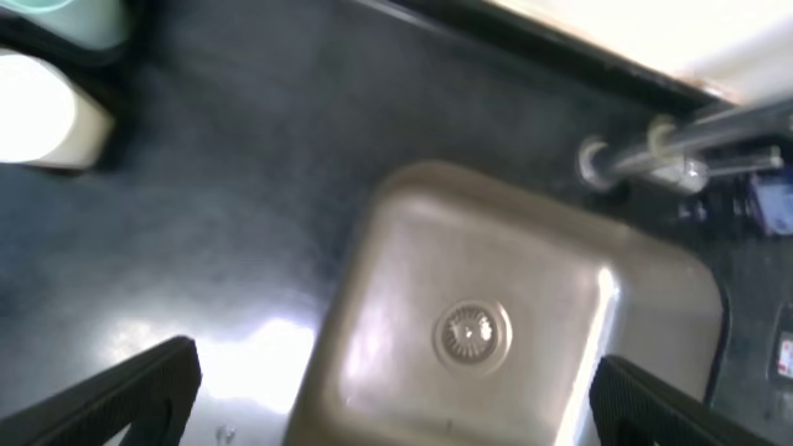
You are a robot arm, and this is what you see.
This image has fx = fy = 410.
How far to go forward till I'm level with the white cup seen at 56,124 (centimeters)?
22.4cm
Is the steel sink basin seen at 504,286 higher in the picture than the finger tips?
Yes
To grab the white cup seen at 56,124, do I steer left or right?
Left
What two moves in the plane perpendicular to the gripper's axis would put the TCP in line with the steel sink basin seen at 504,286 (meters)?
0.111m to the right, 0.185m down
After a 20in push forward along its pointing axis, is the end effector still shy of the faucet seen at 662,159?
No
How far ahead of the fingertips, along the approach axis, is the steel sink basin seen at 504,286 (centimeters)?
28.3cm
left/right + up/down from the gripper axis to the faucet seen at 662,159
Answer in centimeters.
22.1cm to the right, 3.5cm down
